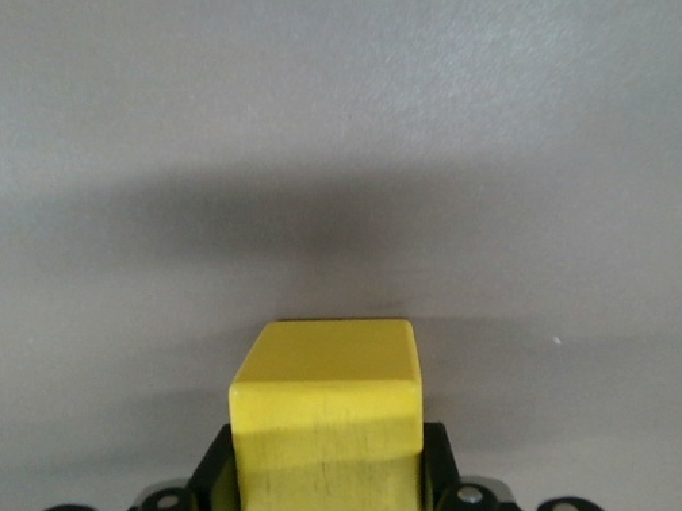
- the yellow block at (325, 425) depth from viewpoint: 133 millimetres
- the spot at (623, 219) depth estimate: 161 millimetres
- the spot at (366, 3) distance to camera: 153 millimetres
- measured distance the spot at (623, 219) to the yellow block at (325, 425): 112 millimetres
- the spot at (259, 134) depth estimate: 163 millimetres
